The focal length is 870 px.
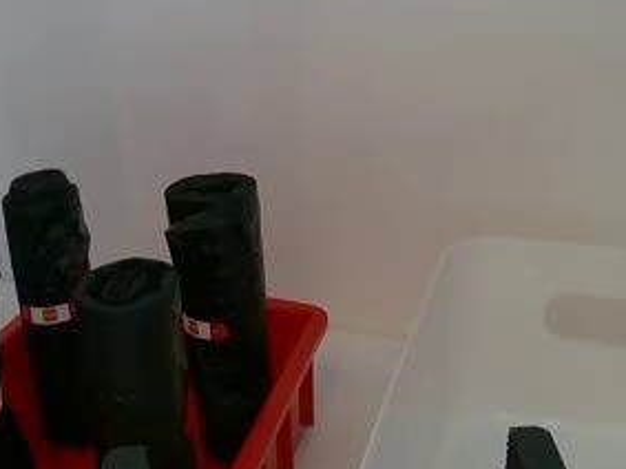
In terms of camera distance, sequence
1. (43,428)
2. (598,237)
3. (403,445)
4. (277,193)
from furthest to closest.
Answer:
(277,193) > (598,237) > (43,428) > (403,445)

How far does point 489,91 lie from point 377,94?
71 mm

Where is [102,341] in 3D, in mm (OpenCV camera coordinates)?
(-81, 41, 340)

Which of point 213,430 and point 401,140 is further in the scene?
point 401,140

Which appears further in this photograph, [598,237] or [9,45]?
[9,45]

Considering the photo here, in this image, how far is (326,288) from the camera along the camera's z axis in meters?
0.626

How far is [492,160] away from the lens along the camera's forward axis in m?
0.551

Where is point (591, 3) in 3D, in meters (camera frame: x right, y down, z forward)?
(0.160, -0.133, 0.495)

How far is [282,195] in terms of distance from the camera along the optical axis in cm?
60.3

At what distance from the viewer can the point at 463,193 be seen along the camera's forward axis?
0.566 metres

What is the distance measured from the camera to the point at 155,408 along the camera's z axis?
35.6 cm

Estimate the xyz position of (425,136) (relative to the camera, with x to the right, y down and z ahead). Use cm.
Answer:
(7.2, -6.3, 55.6)

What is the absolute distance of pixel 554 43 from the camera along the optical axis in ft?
1.674

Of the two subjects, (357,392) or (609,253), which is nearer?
(609,253)

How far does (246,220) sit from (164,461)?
125 mm

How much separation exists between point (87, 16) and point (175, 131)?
3.87 inches

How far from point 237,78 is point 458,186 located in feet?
0.532

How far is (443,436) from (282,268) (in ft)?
0.612

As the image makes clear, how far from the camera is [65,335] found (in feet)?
1.567

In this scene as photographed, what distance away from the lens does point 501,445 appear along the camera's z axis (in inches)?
19.66

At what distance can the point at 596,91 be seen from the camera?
1.690 ft

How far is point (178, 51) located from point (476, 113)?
20.2 cm

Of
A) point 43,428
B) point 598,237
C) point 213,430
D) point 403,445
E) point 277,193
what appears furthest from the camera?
point 277,193
